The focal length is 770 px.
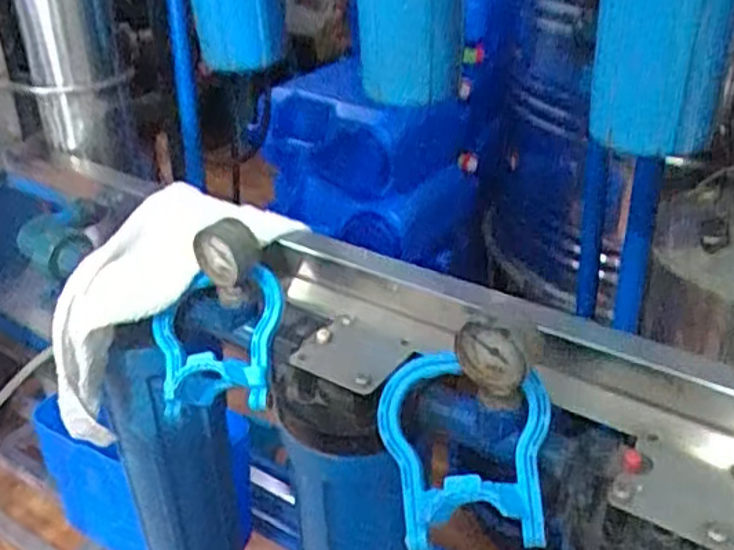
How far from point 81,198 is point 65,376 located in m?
0.29

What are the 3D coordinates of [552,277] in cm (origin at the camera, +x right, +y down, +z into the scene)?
(41.3, 0.5, 171.1)

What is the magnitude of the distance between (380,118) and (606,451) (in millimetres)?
972

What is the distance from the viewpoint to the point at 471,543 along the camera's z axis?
1482 millimetres

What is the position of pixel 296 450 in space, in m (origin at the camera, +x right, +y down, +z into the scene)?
(-0.055, 0.138, 0.605)

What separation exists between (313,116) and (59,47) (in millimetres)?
674

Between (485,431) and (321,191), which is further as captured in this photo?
(321,191)

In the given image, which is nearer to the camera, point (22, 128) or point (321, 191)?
point (22, 128)

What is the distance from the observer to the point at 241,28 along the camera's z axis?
880 millimetres

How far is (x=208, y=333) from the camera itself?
0.69 metres

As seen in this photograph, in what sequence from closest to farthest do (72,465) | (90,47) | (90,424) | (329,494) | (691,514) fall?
(691,514) → (329,494) → (90,424) → (90,47) → (72,465)

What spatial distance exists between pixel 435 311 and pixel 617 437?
183mm

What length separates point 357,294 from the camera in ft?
2.21

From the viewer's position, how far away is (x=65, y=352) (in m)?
0.67

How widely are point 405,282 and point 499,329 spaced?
16.4 centimetres

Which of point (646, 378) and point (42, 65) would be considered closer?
point (646, 378)

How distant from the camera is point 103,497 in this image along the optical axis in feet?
3.91

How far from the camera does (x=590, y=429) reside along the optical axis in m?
0.53

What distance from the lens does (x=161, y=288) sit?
65.9cm

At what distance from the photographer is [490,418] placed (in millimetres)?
538

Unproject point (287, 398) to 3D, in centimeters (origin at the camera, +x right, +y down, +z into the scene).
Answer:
(-6.4, 9.8, 61.4)

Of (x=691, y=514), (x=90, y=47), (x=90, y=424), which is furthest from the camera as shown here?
(x=90, y=47)

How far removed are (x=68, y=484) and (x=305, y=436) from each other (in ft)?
2.68
